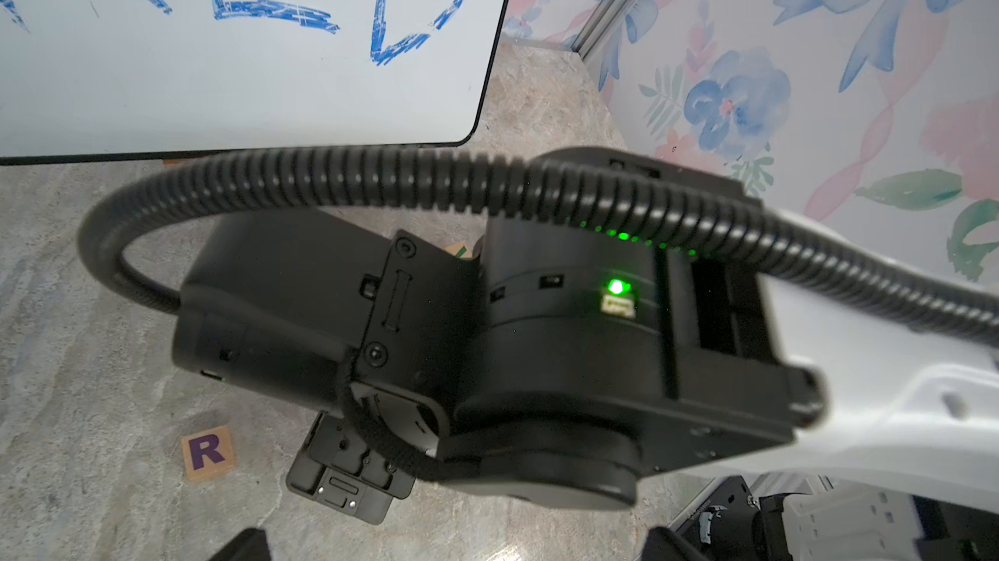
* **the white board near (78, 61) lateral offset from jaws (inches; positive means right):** -9.6
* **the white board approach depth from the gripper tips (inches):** 9.1
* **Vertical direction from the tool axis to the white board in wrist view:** up
